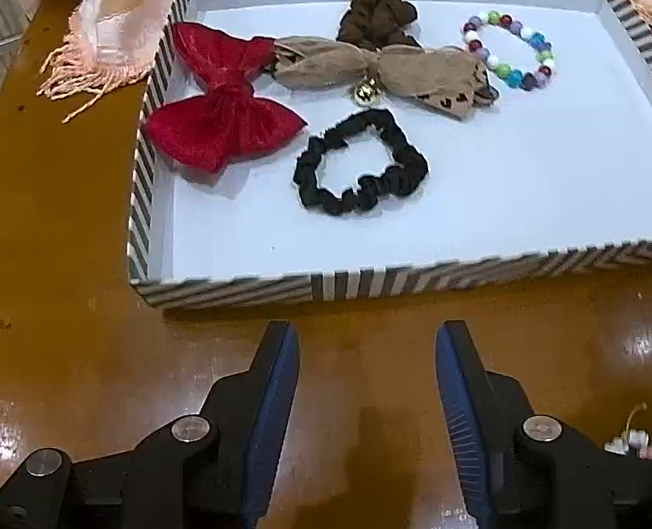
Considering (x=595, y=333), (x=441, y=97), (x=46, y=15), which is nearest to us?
(x=595, y=333)

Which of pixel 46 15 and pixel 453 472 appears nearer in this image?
pixel 453 472

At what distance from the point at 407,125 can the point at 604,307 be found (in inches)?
5.88

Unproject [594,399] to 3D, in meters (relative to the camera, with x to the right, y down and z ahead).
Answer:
(0.126, 0.068, 0.208)

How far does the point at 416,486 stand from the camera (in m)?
0.197

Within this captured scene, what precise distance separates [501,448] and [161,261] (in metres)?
0.194

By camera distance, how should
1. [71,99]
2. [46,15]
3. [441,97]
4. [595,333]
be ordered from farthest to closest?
1. [46,15]
2. [71,99]
3. [441,97]
4. [595,333]

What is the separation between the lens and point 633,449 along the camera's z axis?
18.9 centimetres

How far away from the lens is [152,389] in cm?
21.8

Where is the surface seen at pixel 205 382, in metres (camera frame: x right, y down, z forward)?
(-0.055, 0.055, 0.219)

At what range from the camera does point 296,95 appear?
28.2 cm

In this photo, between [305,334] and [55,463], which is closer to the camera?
[55,463]

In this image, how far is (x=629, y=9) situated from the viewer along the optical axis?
28.5 cm

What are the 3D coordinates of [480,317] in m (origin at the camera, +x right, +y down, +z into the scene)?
(0.073, 0.026, 0.229)

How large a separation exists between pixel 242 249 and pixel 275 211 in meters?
0.026

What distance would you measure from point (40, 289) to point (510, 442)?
24.7 cm

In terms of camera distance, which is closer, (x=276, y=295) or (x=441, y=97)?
(x=276, y=295)

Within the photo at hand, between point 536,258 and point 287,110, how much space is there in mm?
151

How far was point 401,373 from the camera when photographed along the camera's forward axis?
0.219 meters

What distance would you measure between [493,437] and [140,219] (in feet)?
0.605

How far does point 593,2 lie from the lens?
1.033 feet

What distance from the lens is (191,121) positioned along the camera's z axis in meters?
0.241

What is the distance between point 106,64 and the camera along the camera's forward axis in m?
0.295
